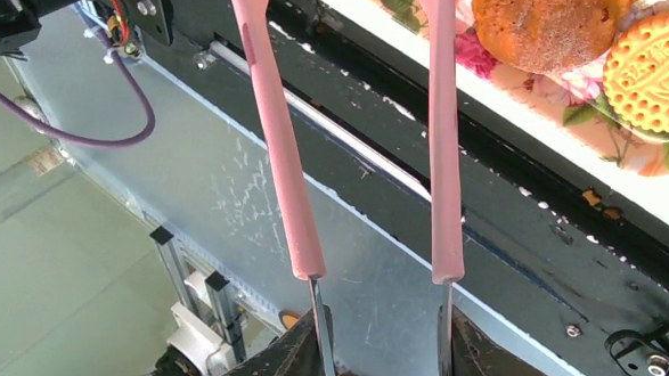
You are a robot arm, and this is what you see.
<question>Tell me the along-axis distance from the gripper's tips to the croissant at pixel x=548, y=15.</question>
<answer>Approximately 105 mm</answer>
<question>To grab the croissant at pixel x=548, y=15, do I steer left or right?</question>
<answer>Right</answer>
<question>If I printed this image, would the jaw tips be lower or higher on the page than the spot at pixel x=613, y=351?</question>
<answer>Higher</answer>
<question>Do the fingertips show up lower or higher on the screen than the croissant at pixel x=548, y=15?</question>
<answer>Lower</answer>
